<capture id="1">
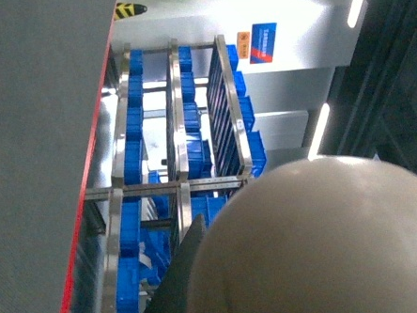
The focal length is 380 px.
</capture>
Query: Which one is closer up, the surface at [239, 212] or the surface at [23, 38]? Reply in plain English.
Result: The surface at [239, 212] is closest.
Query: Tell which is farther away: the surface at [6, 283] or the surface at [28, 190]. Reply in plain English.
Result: It would be the surface at [28, 190].
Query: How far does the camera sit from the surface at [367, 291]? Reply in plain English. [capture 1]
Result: Around 0.067 metres.
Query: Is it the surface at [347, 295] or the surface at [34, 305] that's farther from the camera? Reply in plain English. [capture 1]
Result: That would be the surface at [34, 305].
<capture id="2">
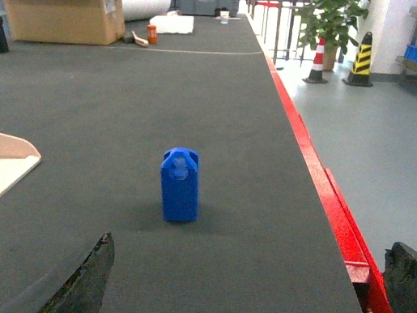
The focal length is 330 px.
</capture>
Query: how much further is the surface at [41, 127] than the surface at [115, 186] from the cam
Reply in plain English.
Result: 0.191 metres more distance.
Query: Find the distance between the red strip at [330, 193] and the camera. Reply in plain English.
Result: Roughly 0.493 metres.
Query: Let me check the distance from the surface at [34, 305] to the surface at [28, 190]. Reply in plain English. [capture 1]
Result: Best guess: 0.110 metres.
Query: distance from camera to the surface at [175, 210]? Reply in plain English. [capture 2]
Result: Somewhere near 0.417 metres.
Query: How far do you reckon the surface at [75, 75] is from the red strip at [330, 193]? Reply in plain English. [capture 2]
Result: The distance is about 0.899 metres.
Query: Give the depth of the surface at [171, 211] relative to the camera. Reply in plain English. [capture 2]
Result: 0.419 metres from the camera.
